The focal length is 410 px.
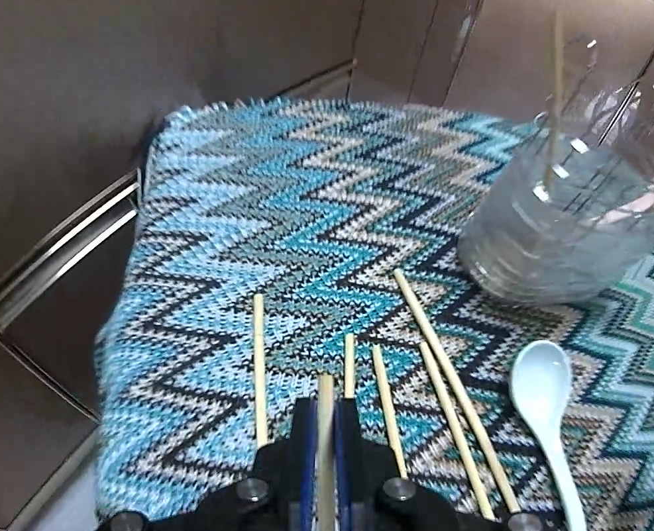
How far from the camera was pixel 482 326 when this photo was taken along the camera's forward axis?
254 millimetres

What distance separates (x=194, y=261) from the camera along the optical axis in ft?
0.836

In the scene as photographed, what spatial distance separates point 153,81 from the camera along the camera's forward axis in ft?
0.987

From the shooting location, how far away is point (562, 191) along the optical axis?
0.195 metres

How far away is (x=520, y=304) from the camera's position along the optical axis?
267mm

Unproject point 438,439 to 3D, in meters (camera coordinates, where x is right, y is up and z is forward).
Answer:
(0.063, -0.096, 0.207)

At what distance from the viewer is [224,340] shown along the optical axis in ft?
0.740

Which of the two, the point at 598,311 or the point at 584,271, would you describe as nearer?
the point at 584,271

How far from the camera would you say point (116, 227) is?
1.152ft

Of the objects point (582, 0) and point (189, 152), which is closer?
point (189, 152)

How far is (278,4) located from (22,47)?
0.266 metres

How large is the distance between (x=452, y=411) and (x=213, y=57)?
35.7 centimetres

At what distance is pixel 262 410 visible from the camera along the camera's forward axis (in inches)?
7.96

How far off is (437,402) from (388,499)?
161 millimetres

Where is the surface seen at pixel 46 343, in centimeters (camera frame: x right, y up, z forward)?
(-28.3, -7.2, 33.5)

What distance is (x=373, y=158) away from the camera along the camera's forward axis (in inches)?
13.26

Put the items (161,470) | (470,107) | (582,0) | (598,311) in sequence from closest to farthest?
(161,470), (598,311), (582,0), (470,107)

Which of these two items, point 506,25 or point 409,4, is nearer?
point 409,4

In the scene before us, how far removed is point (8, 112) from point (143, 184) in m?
0.154

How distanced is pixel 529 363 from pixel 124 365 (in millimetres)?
239

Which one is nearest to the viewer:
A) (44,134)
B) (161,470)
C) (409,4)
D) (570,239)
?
(161,470)

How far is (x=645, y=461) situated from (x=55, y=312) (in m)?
0.524

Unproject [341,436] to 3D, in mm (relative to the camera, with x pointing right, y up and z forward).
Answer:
(4, -43, 97)
